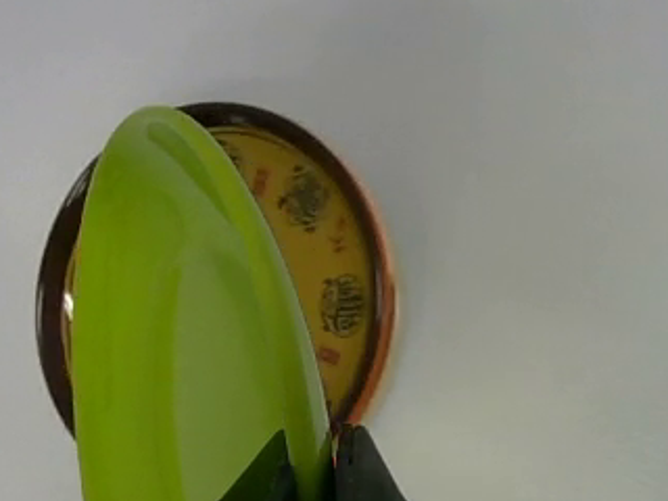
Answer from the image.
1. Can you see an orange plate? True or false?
True.
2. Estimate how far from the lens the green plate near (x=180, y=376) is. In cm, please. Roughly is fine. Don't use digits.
Twenty-one centimetres.
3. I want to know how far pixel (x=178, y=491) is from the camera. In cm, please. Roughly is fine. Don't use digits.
Twenty-one centimetres.
